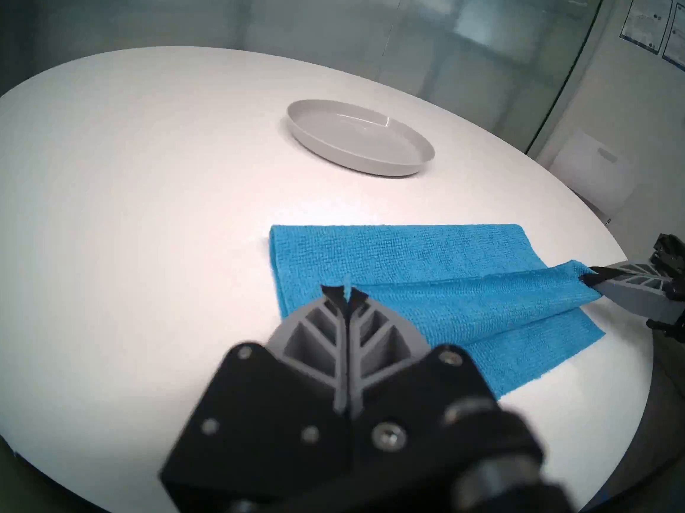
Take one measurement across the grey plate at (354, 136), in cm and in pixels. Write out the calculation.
True size ≈ 17.8 cm
Opposite edges: (289, 117), (430, 160)
Apparent size = √((430 − 289)² + (160 − 117)²) = 147 px
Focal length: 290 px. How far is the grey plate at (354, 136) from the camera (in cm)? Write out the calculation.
Distance from the camera = focal length × true size ÷ apparent size = 290 × 17.8 ÷ 147 = 35.1 cm
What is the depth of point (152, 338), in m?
0.111
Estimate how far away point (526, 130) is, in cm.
164.5
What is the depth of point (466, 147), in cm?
49.1
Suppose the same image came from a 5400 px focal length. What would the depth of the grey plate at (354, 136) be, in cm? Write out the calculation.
Distance from the camera = focal length × true size ÷ apparent size = 5400 × 17.8 ÷ 147 = 653.9 cm
